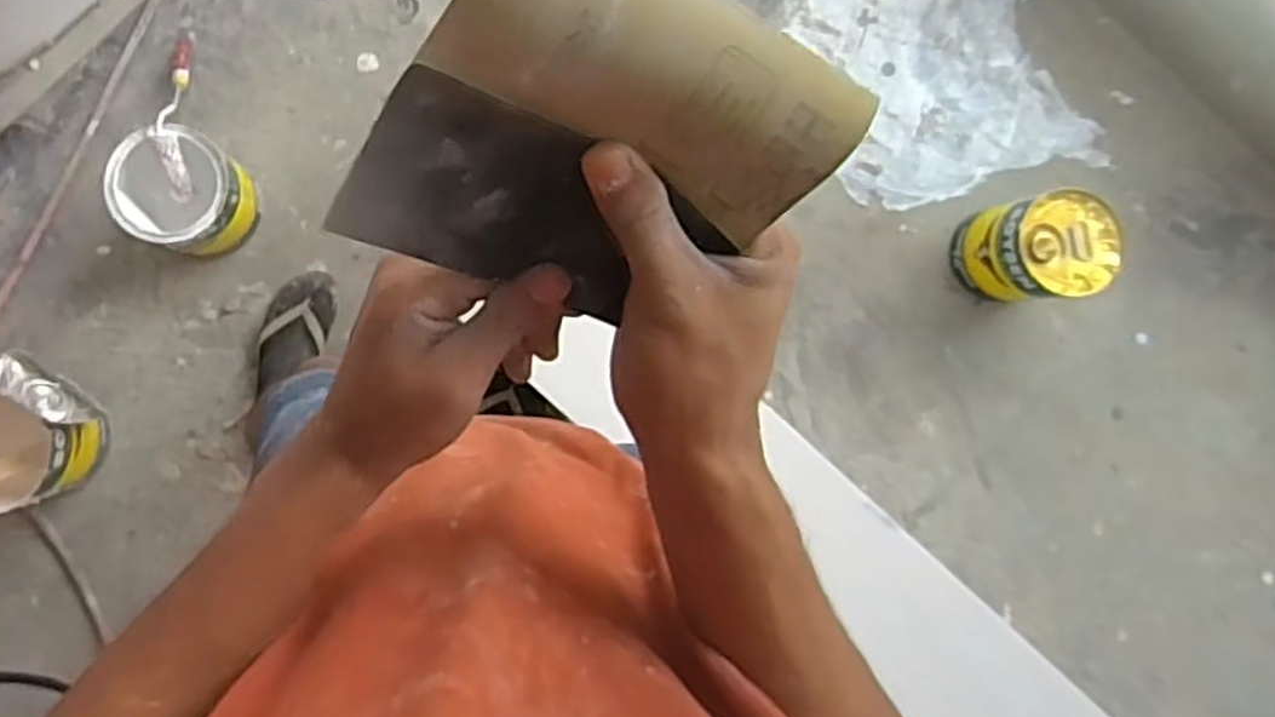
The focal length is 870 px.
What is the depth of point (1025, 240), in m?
1.31
